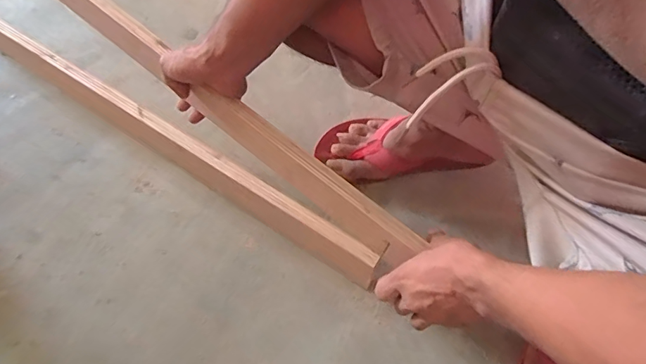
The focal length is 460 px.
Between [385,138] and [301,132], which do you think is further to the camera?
[301,132]

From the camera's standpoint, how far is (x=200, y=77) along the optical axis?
0.502m

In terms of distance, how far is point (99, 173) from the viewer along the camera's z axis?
66.3 centimetres

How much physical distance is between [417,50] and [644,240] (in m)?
0.233

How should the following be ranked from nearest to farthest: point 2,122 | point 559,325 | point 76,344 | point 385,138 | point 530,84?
point 559,325 → point 530,84 → point 76,344 → point 385,138 → point 2,122

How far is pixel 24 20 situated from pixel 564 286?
958 mm

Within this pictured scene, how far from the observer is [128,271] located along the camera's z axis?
0.588 metres

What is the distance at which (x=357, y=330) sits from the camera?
565 millimetres

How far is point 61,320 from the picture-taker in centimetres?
55.5

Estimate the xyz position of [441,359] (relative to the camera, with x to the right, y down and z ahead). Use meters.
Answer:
(0.139, 0.208, 0.552)

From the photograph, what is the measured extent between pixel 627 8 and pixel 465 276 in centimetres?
23.4

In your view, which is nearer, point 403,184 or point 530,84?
point 530,84

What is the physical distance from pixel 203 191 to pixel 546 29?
487 millimetres

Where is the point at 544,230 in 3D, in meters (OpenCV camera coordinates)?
(0.180, 0.039, 0.382)

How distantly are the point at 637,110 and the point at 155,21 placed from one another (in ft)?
2.624

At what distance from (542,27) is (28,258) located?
637mm

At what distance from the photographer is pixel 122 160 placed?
0.673 m

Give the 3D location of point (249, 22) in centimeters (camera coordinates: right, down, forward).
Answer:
(-6.6, -14.3, 41.0)

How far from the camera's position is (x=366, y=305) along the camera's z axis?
0.579 metres

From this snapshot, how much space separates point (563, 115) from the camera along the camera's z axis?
32.5cm

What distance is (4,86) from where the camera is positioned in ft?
2.415

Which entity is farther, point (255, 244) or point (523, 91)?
point (255, 244)

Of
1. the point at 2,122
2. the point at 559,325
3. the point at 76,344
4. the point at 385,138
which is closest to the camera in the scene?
the point at 559,325
